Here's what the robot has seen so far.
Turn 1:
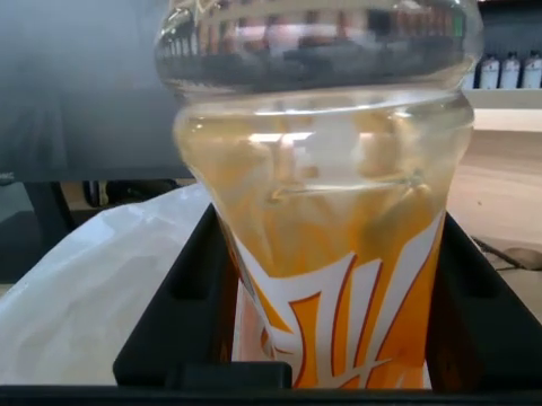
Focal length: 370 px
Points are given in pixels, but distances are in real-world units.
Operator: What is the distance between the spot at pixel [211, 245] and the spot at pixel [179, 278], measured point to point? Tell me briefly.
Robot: ~1.4 cm
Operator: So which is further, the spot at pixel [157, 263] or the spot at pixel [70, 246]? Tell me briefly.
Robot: The spot at pixel [157, 263], it's more distant.
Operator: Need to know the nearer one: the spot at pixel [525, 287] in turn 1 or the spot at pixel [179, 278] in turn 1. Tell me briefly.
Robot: It's the spot at pixel [179, 278] in turn 1.
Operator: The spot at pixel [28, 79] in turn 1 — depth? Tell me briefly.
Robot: About 45.0 cm.
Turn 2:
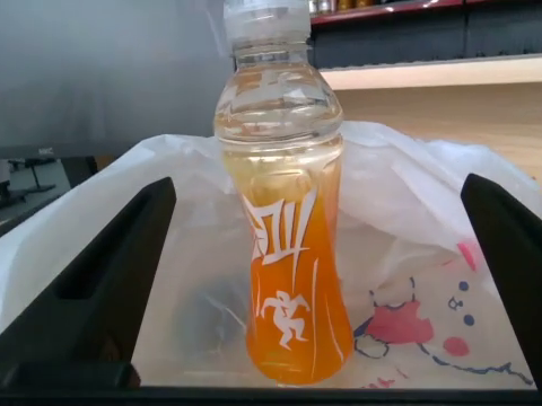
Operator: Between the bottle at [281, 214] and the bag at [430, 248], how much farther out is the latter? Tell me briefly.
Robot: Around 8.8 cm deeper.
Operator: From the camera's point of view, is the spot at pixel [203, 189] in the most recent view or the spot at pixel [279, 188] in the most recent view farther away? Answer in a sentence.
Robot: It's the spot at pixel [203, 189] in the most recent view.
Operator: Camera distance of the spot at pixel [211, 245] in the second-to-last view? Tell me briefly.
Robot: That's 9.9 cm.
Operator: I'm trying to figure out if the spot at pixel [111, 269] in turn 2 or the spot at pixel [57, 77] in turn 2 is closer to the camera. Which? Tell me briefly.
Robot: The spot at pixel [111, 269] in turn 2 is closer.
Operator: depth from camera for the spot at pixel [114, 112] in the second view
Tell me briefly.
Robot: I'd estimate 45.2 cm.
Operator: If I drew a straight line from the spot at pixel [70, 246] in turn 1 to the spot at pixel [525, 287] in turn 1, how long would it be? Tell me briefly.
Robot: About 39.3 cm apart.
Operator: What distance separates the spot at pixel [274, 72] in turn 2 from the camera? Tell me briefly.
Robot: Estimated at 17.3 cm.
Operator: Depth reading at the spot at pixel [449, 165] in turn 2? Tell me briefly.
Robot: It's roughly 24.3 cm from the lens.
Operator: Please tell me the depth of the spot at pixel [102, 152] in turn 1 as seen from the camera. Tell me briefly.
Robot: The depth is 45.0 cm.
